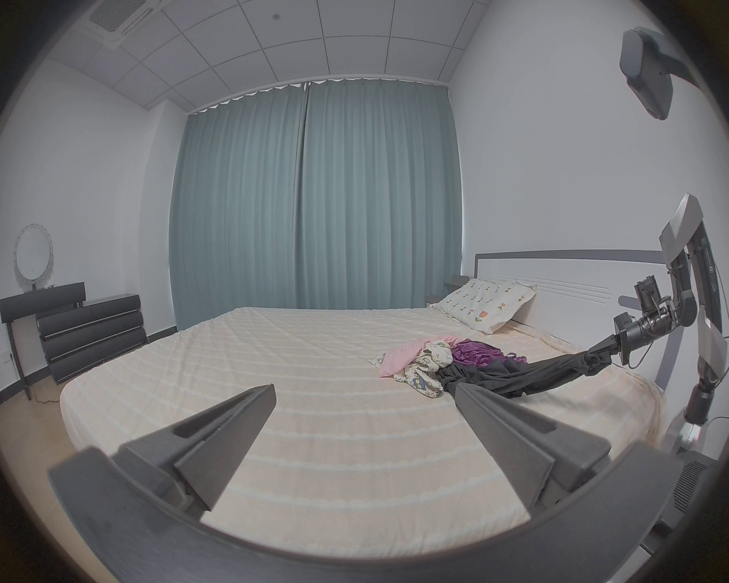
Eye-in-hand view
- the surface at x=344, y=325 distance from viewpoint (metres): 1.16
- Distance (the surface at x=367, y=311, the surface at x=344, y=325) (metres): 0.39
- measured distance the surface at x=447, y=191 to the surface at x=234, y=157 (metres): 2.30
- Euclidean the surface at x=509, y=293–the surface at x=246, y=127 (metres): 2.90
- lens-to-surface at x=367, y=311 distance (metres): 1.52
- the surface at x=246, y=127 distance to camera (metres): 1.60
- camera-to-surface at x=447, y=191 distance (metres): 1.75
